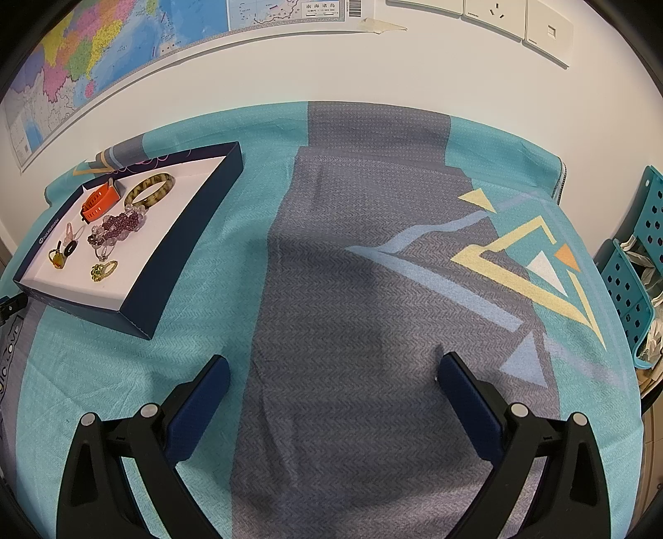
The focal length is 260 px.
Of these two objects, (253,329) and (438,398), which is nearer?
(438,398)

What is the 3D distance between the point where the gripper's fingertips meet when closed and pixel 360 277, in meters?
0.044

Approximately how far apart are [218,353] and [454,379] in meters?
0.109

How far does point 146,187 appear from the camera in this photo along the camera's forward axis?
217mm

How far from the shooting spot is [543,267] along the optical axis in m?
0.143

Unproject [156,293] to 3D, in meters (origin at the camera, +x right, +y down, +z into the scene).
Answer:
(-0.102, 0.004, 0.122)

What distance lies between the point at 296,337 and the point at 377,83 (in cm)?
28.3

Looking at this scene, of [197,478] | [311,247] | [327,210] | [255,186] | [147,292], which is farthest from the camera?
[255,186]

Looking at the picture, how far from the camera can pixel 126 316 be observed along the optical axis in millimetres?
96

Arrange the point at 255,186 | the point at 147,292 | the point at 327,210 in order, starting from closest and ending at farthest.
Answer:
the point at 147,292, the point at 327,210, the point at 255,186

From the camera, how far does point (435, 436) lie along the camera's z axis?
9.0 cm

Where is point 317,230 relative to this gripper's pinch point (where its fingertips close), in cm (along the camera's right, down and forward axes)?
(-1.1, -7.3, 3.3)

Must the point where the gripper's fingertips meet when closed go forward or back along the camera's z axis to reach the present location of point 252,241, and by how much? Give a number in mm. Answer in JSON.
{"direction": "forward", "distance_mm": 30}

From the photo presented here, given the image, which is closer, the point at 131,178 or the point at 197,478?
the point at 197,478

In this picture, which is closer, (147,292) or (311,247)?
(147,292)

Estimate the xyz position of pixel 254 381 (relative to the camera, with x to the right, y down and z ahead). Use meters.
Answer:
(-0.036, 0.043, 0.107)

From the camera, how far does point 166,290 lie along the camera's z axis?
13.2cm

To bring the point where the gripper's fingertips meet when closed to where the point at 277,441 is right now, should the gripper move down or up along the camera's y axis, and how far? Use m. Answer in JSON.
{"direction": "down", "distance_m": 0.028}

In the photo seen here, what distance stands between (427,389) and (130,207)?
0.904 feet

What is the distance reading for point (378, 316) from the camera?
4.95 inches

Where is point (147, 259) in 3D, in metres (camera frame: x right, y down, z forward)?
(-0.139, -0.021, 0.154)

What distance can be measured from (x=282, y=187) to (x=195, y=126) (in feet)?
0.642

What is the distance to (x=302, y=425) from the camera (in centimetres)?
9.5

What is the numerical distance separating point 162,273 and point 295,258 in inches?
3.24

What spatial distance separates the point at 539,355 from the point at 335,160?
22.0 centimetres

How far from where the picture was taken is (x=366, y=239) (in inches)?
6.14

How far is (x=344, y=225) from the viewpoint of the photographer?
0.538ft
